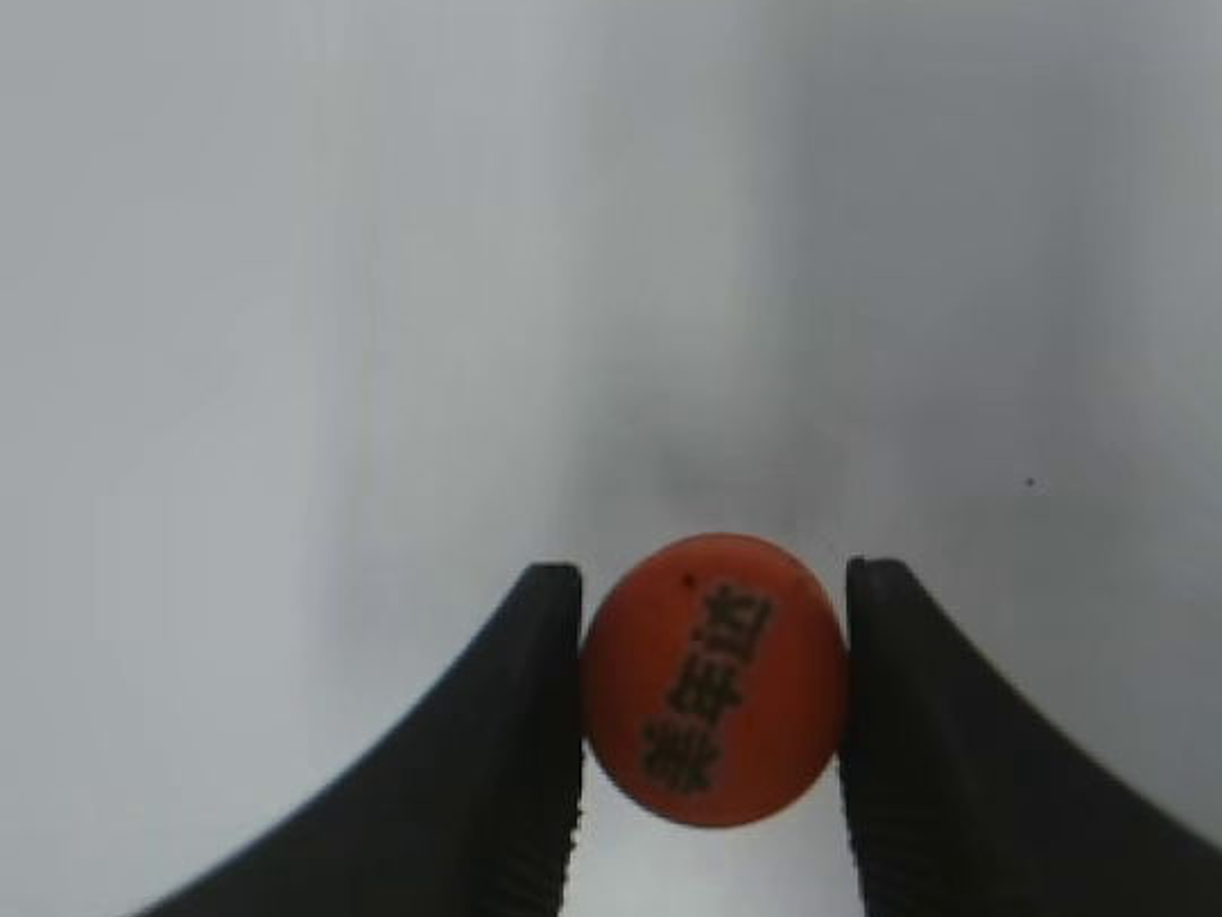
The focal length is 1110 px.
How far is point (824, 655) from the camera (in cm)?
11.1
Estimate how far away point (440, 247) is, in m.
0.153
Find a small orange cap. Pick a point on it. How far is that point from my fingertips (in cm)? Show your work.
Where the fingertips would meet: pixel (718, 651), depth ≈ 12.1 cm
Small orange cap: pixel (716, 678), depth ≈ 10.9 cm
Ahead = object depth − fingertip depth = 10.9 − 12.1 = -1.2 cm
Right of the fingertips ≈ 0.0 cm
Down from the fingertips ≈ 0.0 cm
Total distance = √(ahead² + right² + down²) = √((-1.2)² + 0.0² + 0.0²) = 1.2 cm
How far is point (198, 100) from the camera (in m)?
0.155
